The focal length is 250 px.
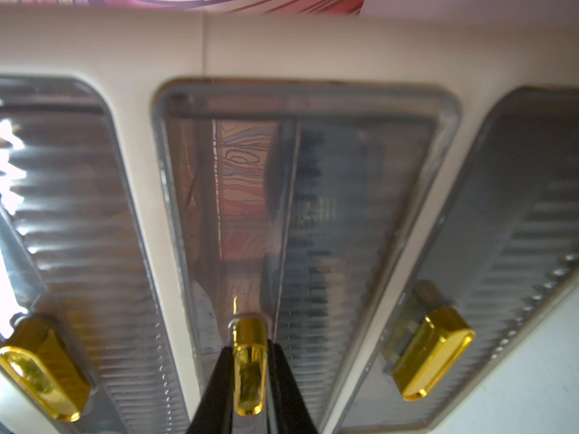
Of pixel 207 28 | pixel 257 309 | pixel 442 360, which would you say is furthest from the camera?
pixel 442 360

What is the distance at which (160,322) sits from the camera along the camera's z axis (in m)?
0.08

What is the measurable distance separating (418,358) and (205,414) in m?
0.09

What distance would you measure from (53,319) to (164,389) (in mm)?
57

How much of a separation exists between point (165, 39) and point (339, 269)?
75mm

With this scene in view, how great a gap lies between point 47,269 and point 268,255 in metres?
0.07

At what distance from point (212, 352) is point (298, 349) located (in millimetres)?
36

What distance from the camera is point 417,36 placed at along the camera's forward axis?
0.182ft

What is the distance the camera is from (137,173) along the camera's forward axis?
0.06 m

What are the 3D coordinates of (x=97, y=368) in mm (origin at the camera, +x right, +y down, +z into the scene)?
(-79, 59, 92)

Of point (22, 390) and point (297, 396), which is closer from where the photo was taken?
point (297, 396)

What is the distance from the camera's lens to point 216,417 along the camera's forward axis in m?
0.06

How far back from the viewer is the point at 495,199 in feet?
0.27

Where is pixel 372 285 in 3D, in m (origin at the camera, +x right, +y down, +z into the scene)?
(0.028, 0.022, 0.092)

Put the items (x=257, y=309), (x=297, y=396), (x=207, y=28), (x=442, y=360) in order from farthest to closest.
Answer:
1. (x=442, y=360)
2. (x=257, y=309)
3. (x=297, y=396)
4. (x=207, y=28)

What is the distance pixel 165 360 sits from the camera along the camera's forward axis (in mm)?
95

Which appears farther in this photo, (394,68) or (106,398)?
(106,398)

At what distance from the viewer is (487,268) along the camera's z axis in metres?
0.10

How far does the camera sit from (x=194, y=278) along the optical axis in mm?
76

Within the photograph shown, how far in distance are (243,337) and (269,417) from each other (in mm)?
23

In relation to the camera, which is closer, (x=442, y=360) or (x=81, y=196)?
(x=81, y=196)

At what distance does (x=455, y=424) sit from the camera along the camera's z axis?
0.18m

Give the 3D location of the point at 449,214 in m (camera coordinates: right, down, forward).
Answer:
(0.046, -0.001, 0.081)
